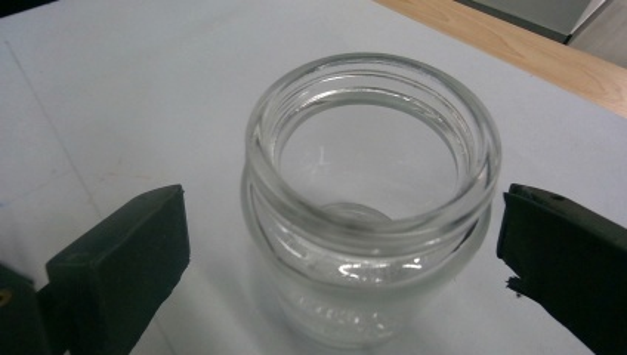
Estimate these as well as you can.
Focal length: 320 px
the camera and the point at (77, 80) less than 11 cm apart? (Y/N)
N
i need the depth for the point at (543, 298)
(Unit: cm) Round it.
Estimated at 8 cm.
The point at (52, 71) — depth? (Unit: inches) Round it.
It's about 10 in away.
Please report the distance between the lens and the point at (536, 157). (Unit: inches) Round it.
I'd say 8 in.
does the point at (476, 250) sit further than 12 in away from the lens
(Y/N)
N
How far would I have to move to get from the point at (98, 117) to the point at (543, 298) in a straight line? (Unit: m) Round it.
About 0.27 m apart.
